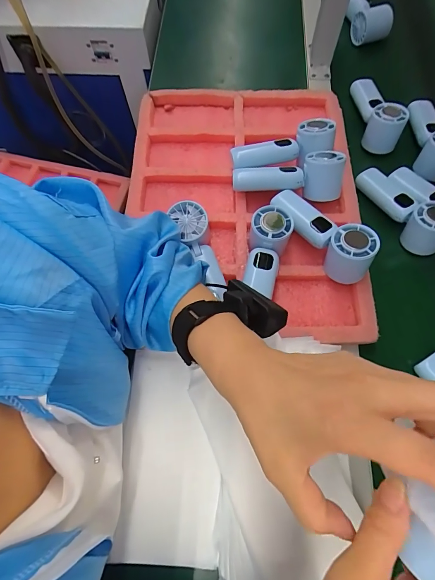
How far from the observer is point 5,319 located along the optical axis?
0.18m

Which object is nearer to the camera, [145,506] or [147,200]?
[145,506]

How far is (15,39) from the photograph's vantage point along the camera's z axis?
2.112ft

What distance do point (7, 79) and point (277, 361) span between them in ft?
2.98

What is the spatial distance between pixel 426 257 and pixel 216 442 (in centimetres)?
38.5

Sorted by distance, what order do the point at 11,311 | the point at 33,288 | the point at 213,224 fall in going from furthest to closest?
the point at 213,224 > the point at 33,288 > the point at 11,311

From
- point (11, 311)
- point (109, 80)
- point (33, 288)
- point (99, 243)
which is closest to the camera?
point (11, 311)

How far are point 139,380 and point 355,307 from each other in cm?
28.8

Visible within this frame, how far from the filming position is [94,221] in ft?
0.88

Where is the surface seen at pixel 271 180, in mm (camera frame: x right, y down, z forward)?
(74, -149, 429)

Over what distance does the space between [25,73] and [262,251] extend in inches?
28.84

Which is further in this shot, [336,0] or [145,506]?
[336,0]

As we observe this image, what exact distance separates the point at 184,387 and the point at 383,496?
0.25 m

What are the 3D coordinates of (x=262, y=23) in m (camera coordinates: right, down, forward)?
(0.108, -0.642, 0.758)

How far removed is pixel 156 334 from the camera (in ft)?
1.08

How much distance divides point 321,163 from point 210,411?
0.34 meters

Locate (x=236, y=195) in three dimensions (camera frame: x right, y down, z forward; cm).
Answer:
(2.7, -13.5, 45.0)

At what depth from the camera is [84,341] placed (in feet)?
0.79

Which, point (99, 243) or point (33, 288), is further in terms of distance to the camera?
point (99, 243)

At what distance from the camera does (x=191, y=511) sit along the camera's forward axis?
0.36 metres

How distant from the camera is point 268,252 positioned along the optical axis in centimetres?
39.6

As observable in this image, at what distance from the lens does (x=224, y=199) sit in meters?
0.47

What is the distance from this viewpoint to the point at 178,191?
1.590 feet
